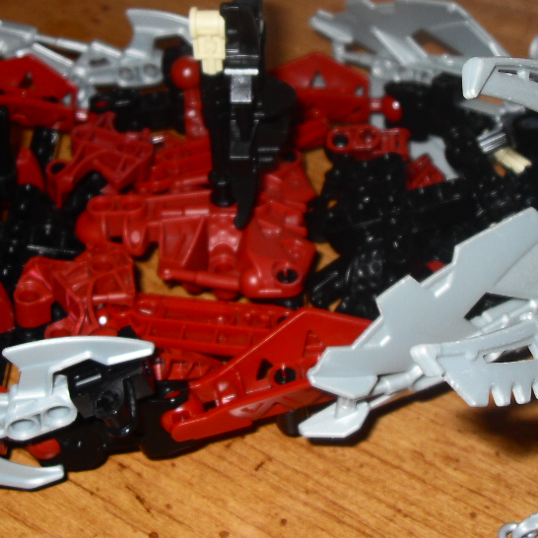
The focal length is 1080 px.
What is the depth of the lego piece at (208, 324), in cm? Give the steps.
Edge pixels: (98, 310), (277, 326)
Physical span ~ 4.5 cm
Span in pixels = sqrt((277 - 98)**2 + (326 - 310)**2) = 180 px
Depth = focal length * physical span / span in pixels = 1080 * 4.5 / 180 = 27.0 cm
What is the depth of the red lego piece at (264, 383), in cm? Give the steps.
Edge pixels: (180, 442), (363, 320)
Physical span ~ 5.2 cm
Span in pixels = sqrt((363 - 180)**2 + (442 - 320)**2) = 220 px
Depth = focal length * physical span / span in pixels = 1080 * 5.2 / 220 = 25.5 cm
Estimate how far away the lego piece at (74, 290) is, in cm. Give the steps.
Edge pixels: (13, 292), (136, 291)
Physical span ~ 3.2 cm
Span in pixels = sqrt((136 - 13)**2 + (292 - 291)**2) = 123 px
Depth = focal length * physical span / span in pixels = 1080 * 3.2 / 123 = 28.1 cm
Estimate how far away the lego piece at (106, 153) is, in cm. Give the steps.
Edge pixels: (45, 172), (153, 144)
Physical span ~ 3.2 cm
Span in pixels = sqrt((153 - 45)**2 + (172 - 144)**2) = 112 px
Depth = focal length * physical span / span in pixels = 1080 * 3.2 / 112 = 30.9 cm
